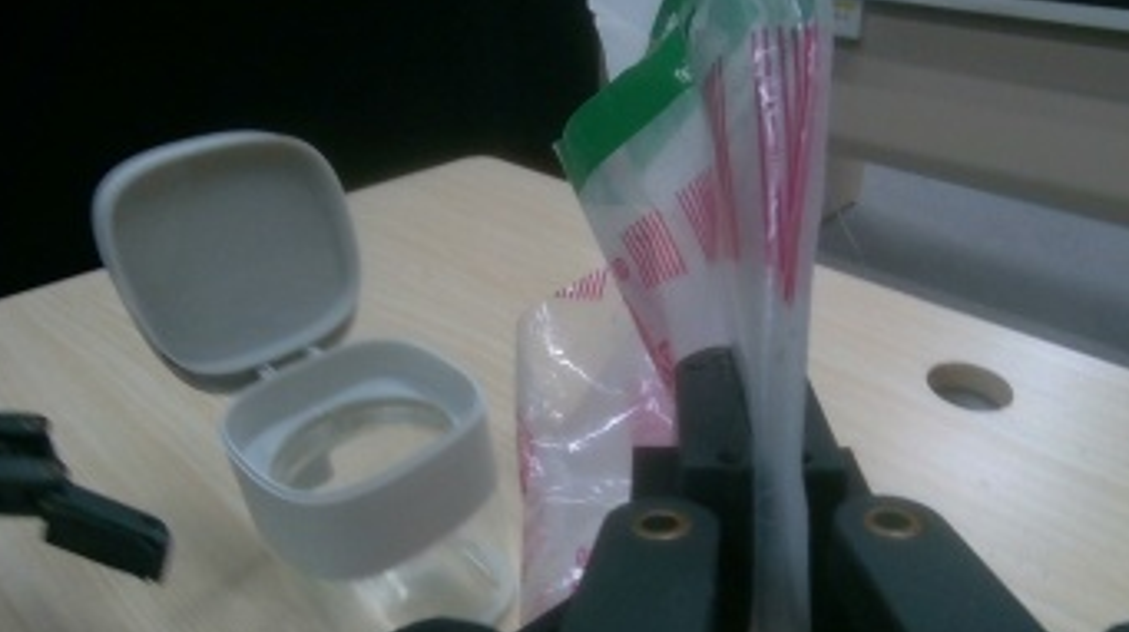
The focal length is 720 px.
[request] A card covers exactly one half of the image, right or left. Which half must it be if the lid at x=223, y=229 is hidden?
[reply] Left.
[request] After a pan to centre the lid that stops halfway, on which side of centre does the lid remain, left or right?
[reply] Left.
